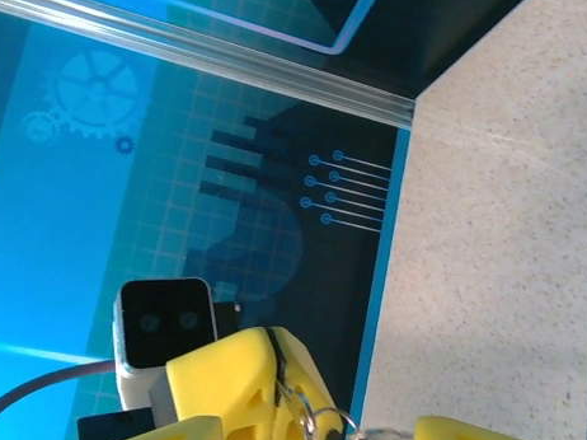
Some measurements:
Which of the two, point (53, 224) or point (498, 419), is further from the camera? Looks like point (53, 224).
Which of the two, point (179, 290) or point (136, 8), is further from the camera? Looks like point (136, 8).
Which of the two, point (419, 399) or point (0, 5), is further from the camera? Looks like point (0, 5).
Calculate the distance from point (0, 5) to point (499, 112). That's roughly 72 centimetres.
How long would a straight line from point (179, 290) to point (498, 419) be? Straight line: 32 centimetres.
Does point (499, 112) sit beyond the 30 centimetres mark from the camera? Yes
